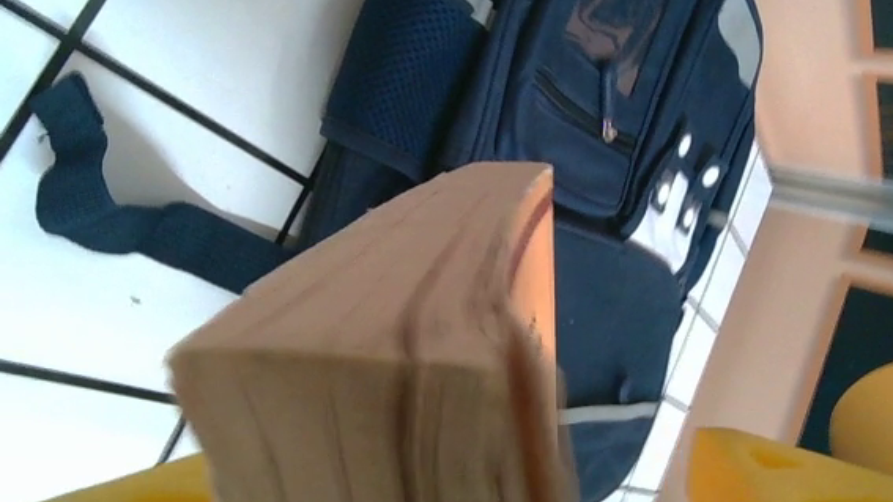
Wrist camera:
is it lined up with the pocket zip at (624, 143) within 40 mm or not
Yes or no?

No

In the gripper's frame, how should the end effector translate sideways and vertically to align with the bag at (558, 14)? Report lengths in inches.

0.9 in right, then 1.3 in up

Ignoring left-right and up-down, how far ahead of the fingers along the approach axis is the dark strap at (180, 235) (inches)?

5.0 in

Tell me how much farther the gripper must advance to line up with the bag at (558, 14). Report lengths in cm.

22.2 cm

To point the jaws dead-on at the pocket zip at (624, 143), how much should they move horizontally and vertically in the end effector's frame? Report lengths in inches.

2.6 in right, then 1.6 in down

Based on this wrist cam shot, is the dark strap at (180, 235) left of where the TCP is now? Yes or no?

Yes

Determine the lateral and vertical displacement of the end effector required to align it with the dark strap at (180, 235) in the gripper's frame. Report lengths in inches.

4.6 in left, then 1.1 in down

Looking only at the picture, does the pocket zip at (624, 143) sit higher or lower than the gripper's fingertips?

Higher

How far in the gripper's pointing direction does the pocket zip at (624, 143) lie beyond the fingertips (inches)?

10.5 in

